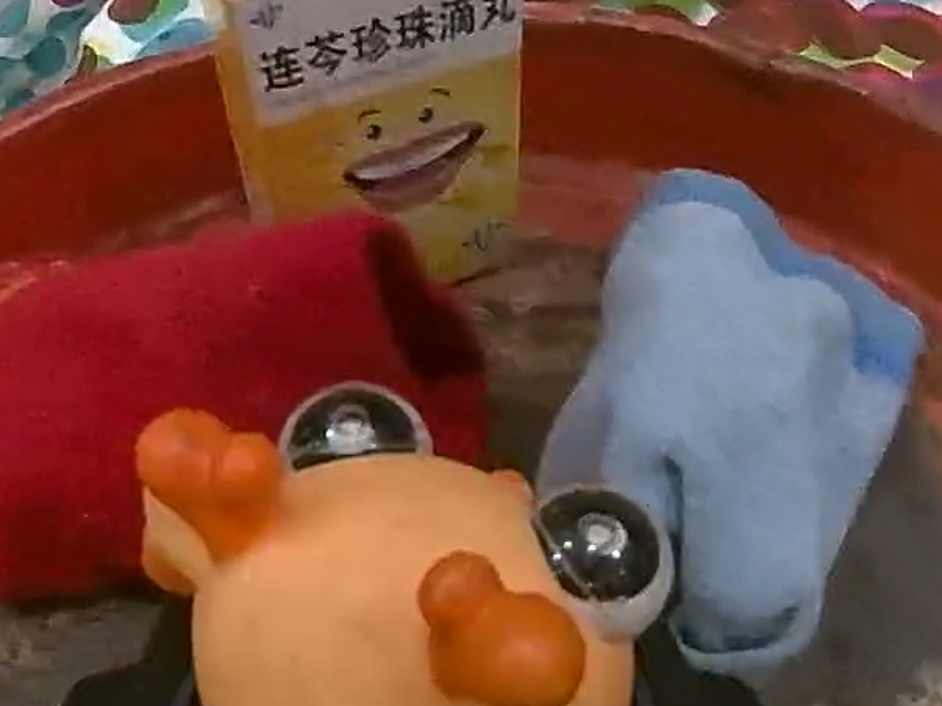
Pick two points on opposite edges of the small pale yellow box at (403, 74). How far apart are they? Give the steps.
True span ~ 5.2 cm
Endpoints: (229, 114), (519, 49)
Span in pixels = sqrt((519 - 229)**2 + (114 - 49)**2) = 297 px
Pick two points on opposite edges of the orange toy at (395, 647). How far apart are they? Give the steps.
True span ~ 4.7 cm
Endpoints: (197, 677), (658, 609)
Span in pixels = sqrt((658 - 197)**2 + (677 - 609)**2) = 466 px
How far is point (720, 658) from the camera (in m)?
0.119
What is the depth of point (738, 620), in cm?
11.6
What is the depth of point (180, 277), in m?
0.135
